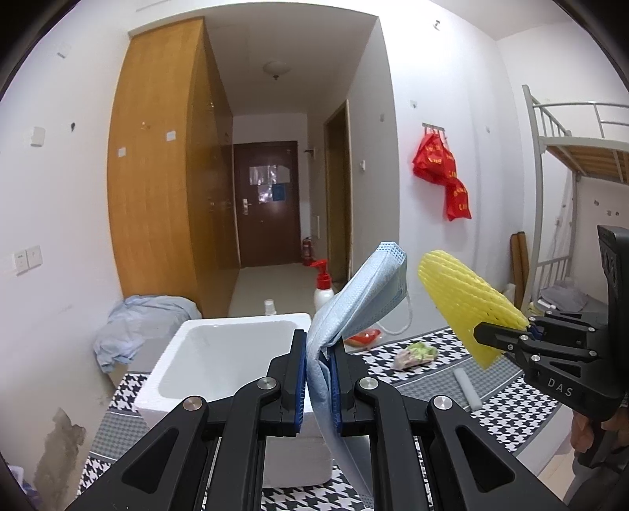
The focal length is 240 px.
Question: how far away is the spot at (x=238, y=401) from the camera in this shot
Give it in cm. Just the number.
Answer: 7

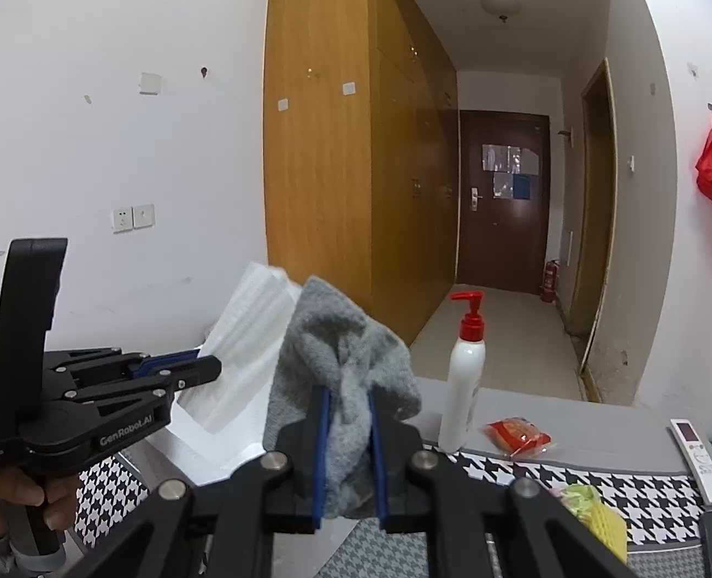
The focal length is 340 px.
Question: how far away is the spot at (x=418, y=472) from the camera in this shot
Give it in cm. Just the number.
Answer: 7

